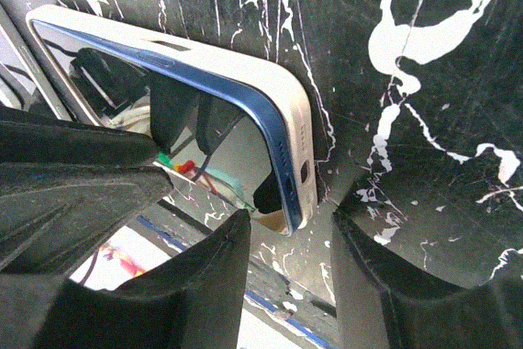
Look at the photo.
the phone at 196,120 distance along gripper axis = 2 centimeters
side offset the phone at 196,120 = left: 3 centimeters
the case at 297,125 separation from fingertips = 5 centimeters
